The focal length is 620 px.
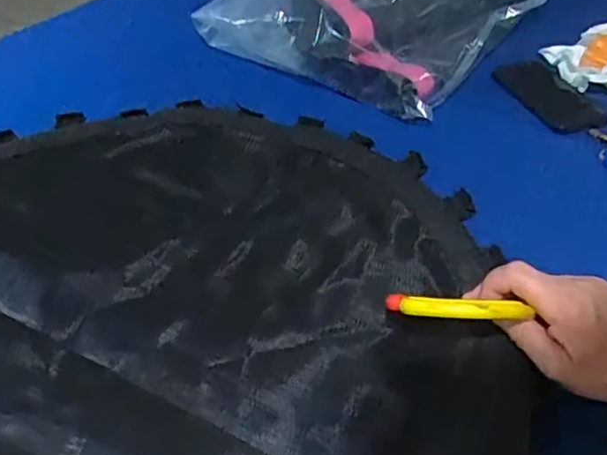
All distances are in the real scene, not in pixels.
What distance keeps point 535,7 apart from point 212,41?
0.48 m

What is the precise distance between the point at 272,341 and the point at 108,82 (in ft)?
2.08

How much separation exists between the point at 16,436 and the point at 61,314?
4.69 inches

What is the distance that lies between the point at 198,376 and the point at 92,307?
13.2cm

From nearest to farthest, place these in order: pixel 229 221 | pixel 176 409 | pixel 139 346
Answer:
1. pixel 176 409
2. pixel 139 346
3. pixel 229 221

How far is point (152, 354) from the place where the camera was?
0.53 m

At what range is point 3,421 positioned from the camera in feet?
1.60

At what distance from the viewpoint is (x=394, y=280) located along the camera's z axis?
0.56m

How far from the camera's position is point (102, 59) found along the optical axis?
96.9cm

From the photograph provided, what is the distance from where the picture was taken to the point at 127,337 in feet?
1.82

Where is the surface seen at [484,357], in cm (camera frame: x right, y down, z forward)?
(14.4, 10.3, 48.4)

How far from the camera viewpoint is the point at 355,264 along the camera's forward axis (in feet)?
1.92

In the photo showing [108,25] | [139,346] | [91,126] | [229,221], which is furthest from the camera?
[108,25]

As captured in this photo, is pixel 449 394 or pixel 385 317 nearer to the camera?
pixel 449 394

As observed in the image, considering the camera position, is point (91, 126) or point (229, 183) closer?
point (229, 183)

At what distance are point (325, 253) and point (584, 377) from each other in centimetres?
25.6

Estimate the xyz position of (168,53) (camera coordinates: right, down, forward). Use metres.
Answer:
(-0.211, -0.274, 0.978)

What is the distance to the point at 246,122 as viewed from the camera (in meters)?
0.76

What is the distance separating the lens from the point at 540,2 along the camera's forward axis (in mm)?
892

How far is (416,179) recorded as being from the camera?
67.6cm

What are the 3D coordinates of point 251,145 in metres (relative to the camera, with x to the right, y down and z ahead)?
(-0.061, -0.095, 0.721)

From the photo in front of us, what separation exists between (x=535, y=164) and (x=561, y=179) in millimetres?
34
